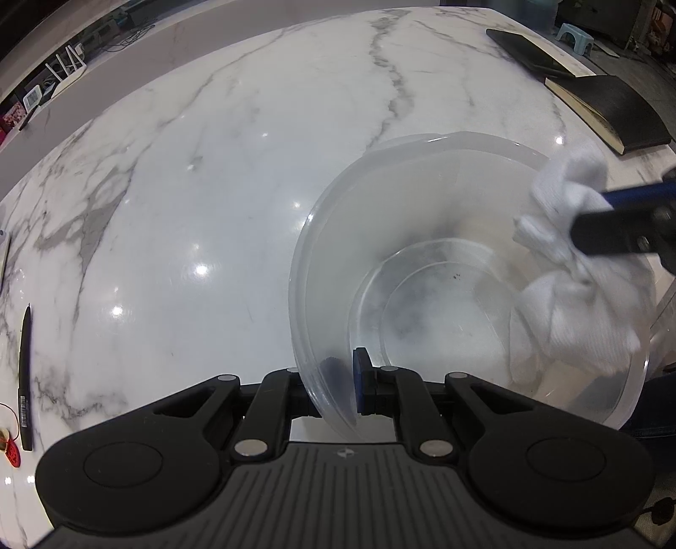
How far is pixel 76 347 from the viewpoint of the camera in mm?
174

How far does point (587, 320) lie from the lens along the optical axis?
0.314ft

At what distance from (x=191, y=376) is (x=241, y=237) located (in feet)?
0.311

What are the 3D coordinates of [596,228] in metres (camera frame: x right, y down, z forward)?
(0.091, -0.019, 0.086)

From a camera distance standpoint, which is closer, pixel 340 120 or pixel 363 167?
pixel 363 167

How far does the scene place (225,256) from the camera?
0.196 meters

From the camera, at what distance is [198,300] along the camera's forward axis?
0.185 meters

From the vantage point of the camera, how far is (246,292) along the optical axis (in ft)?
0.607

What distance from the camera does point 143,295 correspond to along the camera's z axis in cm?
18.8

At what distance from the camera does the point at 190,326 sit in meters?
0.178

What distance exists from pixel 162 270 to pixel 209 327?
0.061m

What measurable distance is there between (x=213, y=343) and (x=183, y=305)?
0.114ft

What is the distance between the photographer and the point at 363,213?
15.1cm

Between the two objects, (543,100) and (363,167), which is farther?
(543,100)

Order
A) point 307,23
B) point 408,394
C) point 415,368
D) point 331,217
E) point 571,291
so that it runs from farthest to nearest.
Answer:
point 307,23 → point 415,368 → point 331,217 → point 571,291 → point 408,394

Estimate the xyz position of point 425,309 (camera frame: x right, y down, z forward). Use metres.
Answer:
(0.046, 0.016, 0.173)

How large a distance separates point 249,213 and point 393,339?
0.128 meters

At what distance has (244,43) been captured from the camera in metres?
0.341

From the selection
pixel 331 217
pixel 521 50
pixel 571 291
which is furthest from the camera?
pixel 521 50

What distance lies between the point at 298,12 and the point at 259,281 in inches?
17.08

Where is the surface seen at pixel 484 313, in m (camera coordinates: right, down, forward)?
(0.082, 0.018, 0.170)

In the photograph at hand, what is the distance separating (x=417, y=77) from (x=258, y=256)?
0.246 meters

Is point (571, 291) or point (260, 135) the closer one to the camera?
point (571, 291)
